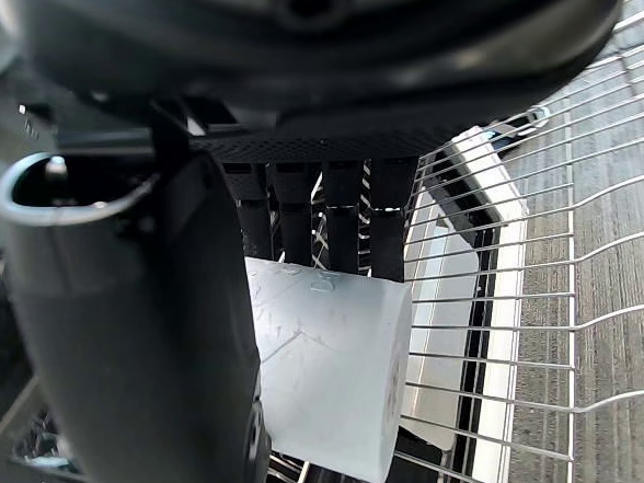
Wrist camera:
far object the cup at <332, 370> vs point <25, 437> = Point <25, 437>.
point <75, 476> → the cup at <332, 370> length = 19 centimetres.
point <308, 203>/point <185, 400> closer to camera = Point <185, 400>.
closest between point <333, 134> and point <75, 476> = Point <333, 134>.
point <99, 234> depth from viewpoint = 4 centimetres.
